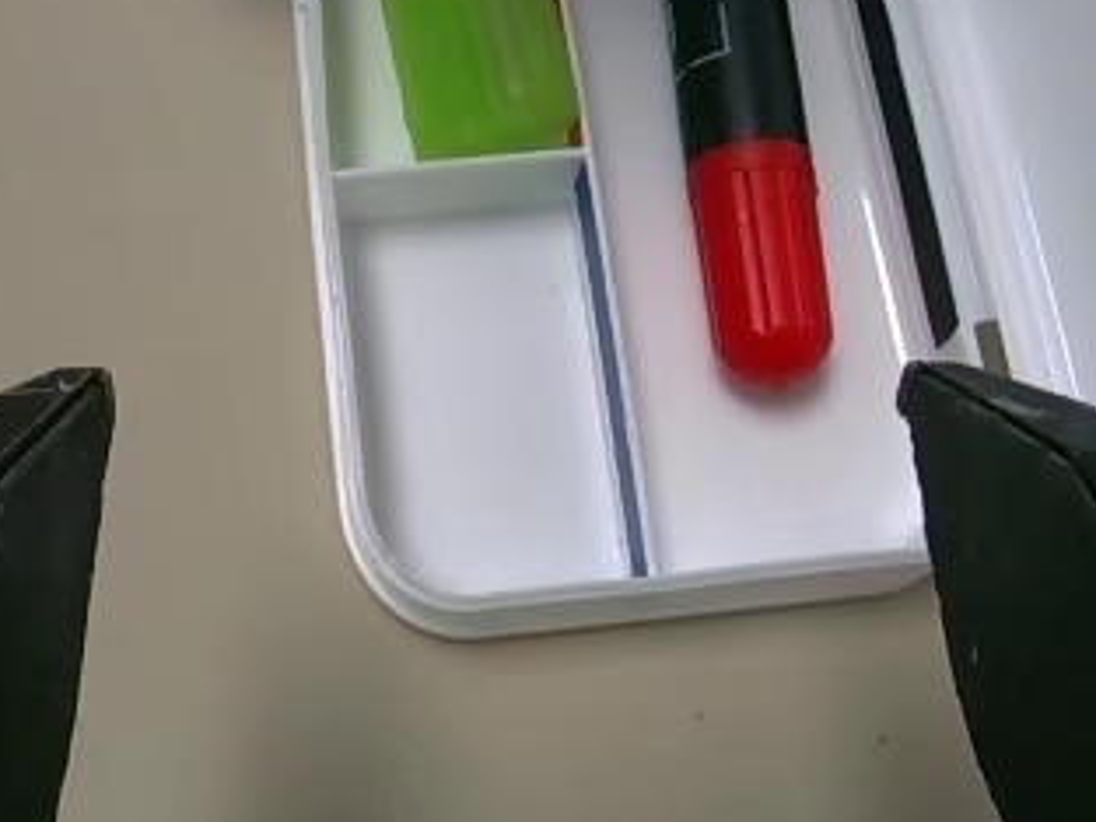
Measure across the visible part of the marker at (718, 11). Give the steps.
Actual size: about 1.7 cm
Edges: (668, 19), (786, 1)
Size in the image = sqrt((786 - 668)^2 + (19 - 1)^2) = 119 px
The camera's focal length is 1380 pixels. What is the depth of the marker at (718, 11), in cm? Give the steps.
Distance from the camera = focal length * actual size / size in the image = 1380 * 1.7 / 119 = 19.7 cm
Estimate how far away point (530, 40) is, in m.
0.20
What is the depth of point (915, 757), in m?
0.18
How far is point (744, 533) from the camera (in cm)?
18.5
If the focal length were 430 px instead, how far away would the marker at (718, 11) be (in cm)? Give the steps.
Distance from the camera = focal length * actual size / size in the image = 430 * 1.7 / 119 = 6.1 cm
